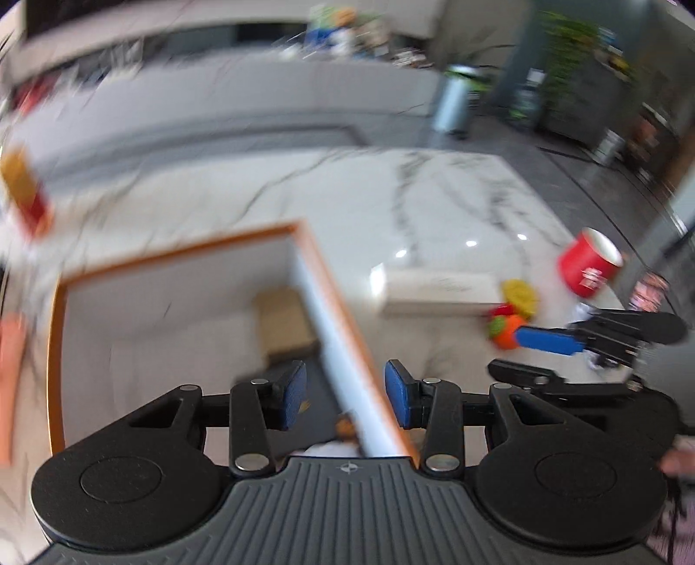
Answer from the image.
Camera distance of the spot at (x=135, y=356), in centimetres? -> The camera is 26 centimetres from the spot at (x=135, y=356).
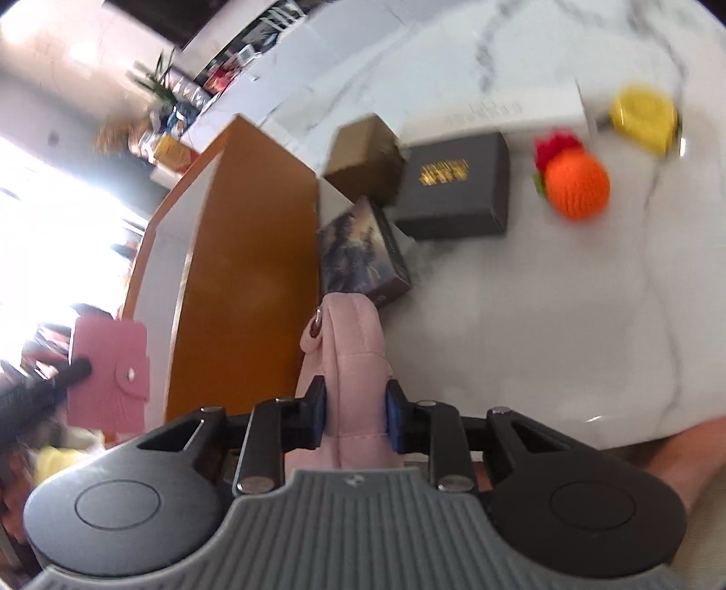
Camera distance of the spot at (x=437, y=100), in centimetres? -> The camera is 30 centimetres from the spot at (x=437, y=100).
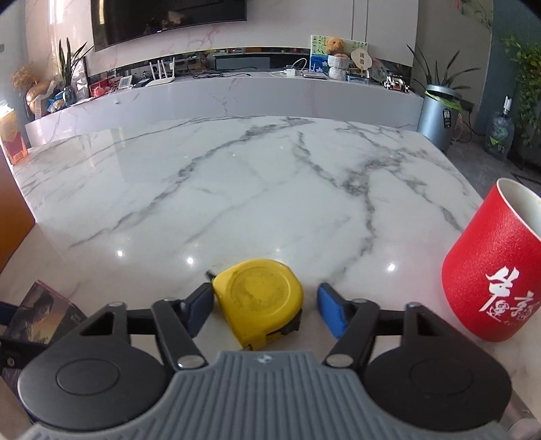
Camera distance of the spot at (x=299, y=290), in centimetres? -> The camera is 14 centimetres from the spot at (x=299, y=290).
